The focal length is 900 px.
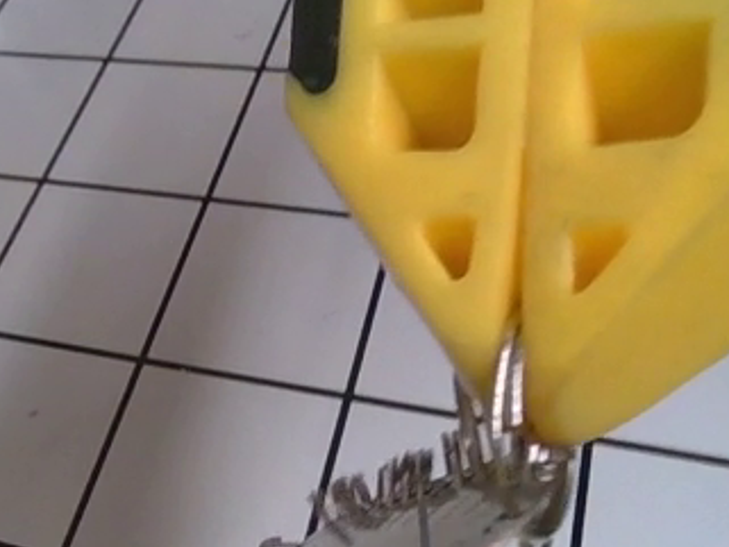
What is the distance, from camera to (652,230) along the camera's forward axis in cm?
7.9

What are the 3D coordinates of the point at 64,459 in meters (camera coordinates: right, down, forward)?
(-0.134, 0.083, 0.385)

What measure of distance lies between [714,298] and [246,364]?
33.5 cm

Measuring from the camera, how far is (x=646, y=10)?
0.271 feet

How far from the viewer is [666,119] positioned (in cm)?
8.9

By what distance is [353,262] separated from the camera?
437mm

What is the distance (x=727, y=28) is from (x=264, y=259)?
1.219 feet

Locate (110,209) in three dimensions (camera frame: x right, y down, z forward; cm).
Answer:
(-13.7, -3.4, 47.1)

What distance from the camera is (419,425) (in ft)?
1.256

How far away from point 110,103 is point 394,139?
462mm

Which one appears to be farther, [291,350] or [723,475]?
[291,350]

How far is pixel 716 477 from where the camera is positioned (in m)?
0.361

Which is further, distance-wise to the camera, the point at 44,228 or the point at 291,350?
the point at 44,228

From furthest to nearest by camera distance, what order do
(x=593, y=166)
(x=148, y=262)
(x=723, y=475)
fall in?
(x=148, y=262) → (x=723, y=475) → (x=593, y=166)

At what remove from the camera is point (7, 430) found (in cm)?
39.6

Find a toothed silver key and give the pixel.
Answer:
(414, 500)

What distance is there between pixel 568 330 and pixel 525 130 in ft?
0.062

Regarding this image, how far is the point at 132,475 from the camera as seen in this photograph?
378 millimetres
